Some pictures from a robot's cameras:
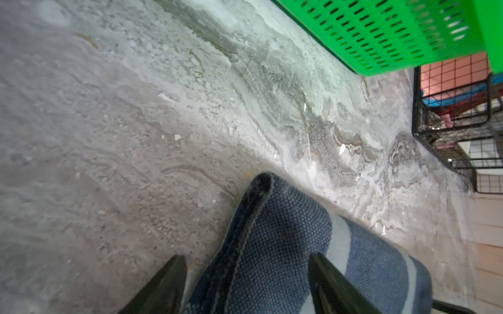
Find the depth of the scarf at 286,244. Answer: 4.0 inches
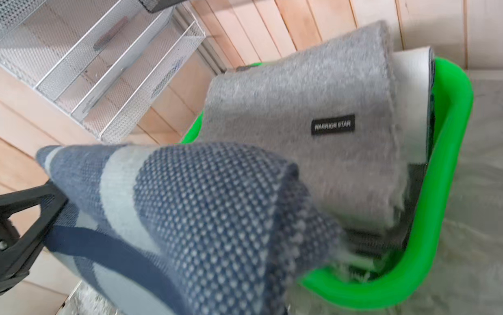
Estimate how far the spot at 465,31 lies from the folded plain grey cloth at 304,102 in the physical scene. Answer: 10.2 inches
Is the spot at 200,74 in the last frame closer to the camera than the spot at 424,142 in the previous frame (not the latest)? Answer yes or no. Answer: no
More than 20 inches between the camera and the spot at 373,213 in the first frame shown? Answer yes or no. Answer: no
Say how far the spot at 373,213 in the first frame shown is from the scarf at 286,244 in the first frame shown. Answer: 6.2 inches
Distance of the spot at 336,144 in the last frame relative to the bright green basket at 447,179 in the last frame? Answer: 3.8 inches
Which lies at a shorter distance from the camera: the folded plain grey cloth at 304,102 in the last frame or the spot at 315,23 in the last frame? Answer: the folded plain grey cloth at 304,102 in the last frame
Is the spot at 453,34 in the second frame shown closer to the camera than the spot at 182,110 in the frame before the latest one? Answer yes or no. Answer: no
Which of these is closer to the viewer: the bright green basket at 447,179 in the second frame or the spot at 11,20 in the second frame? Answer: the bright green basket at 447,179 in the second frame
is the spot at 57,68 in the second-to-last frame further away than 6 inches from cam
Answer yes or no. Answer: no
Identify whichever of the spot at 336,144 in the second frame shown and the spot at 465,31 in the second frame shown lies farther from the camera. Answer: the spot at 465,31 in the second frame shown
